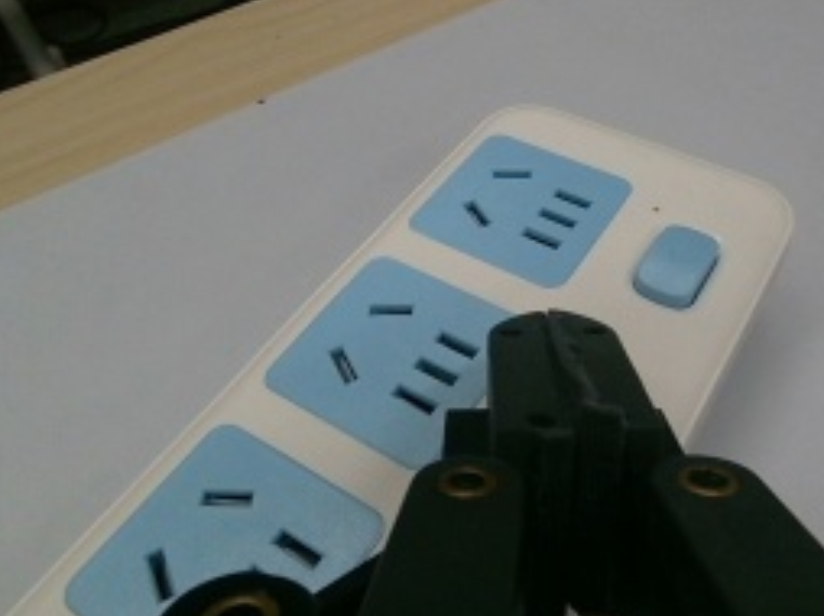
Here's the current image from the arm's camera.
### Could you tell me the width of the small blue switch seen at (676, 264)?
12 millimeters.

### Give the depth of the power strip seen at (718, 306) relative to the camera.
127 millimeters.

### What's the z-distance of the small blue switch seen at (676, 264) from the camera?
130 millimeters.

